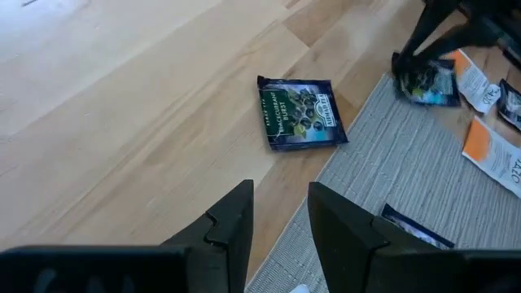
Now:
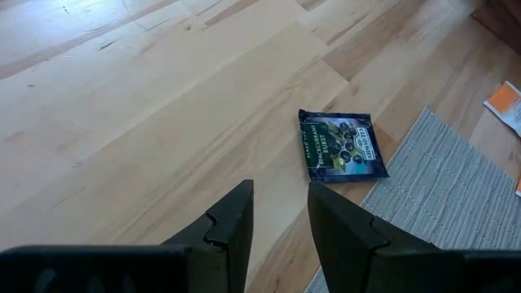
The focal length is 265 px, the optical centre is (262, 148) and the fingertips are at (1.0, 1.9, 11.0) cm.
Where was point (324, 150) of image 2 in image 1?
[284, 117]
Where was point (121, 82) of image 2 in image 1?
[54, 45]
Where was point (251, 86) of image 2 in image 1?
[206, 51]
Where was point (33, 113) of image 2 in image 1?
out of view
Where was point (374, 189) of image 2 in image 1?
[335, 155]
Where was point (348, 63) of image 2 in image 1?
[308, 27]
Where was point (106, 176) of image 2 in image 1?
[41, 152]
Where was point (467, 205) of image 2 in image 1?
[420, 167]
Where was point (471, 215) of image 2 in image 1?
[423, 176]
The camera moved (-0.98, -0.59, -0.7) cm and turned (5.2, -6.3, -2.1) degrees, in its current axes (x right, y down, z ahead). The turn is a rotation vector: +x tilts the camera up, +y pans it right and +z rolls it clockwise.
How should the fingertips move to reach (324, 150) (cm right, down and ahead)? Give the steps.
Same point in image 1: (284, 117)
Lens distortion: small
Without the rotation = (284, 117) rotated by (-5.2, 6.3, 2.1) degrees = (314, 142)
Disparity in x = 314 − 324 = -10 px
Pixels from centre = 314 − 262 = 52 px
Depth = (focal length × move right − pixels from centre × move ahead) / disparity = (265 × (-0.98) − 52 × (-0.7)) / (-10) = (-259.7 − (-36.4)) / (-10) = -223.3 / (-10) = 22.3 cm
Right of the camera = (x − centre x) × depth / focal length = (324 − 262) × 22.3 / 265 = 5.2 cm
Down from the camera = (y − centre y) × depth / focal length = (150 − 148) × 22.3 / 265 = 0.2 cm
From the fingertips = (right, down, depth) − fingertips = (5.2, 0.2, 22.3) − (1.0, 1.9, 11.0) = (4.2, -1.7, 11.3) cm
Between the fingers? no
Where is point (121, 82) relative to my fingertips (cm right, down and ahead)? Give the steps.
Same point in image 1: (54, 45)
Lens distortion: small, but the parallax is too slight for a reliable depth
Depth ≈ 21.0 cm
Right of the camera = (x − centre x) × depth / focal length = (121 − 262) × 21.0 / 265 = -11.2 cm
Down from the camera = (y − centre y) × depth / focal length = (82 − 148) × 21.0 / 265 = -5.2 cm
From the fingertips = (right, down, depth) − fingertips = (-11.2, -5.2, 21.0) − (1.0, 1.9, 11.0) = (-12.2, -7.1, 10.0) cm
Between the fingers? no
